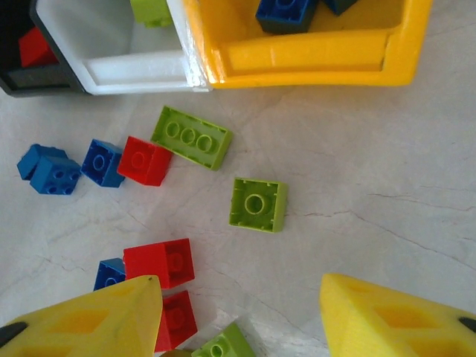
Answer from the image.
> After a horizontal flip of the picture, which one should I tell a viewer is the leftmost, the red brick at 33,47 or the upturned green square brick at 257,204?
The upturned green square brick.
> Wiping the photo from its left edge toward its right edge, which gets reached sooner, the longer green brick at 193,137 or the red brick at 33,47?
The red brick.
